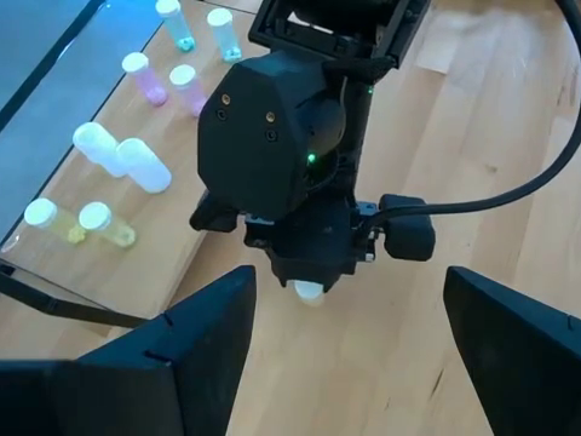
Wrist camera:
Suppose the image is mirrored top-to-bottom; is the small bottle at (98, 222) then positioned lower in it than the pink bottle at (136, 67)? No
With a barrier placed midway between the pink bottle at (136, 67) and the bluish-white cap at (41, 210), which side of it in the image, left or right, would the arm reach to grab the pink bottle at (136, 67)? Right
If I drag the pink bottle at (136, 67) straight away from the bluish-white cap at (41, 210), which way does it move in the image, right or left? Right
